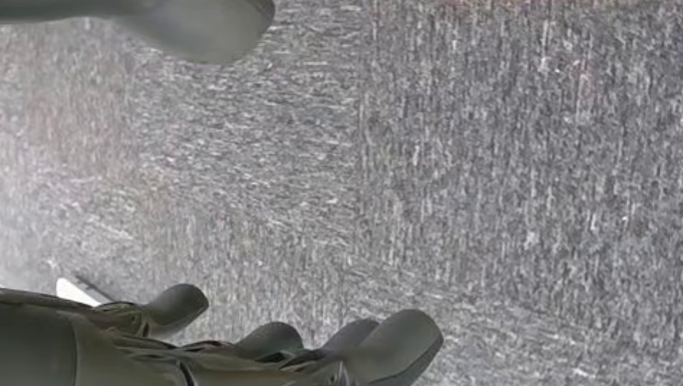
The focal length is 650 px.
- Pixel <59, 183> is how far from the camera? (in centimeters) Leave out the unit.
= 117.9
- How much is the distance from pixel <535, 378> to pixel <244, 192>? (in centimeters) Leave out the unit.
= 41.1
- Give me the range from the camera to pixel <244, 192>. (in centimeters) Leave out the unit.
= 83.0
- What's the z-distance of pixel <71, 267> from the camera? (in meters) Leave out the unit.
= 1.181
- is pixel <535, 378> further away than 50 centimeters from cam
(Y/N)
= Y
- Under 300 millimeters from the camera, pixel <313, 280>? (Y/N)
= N
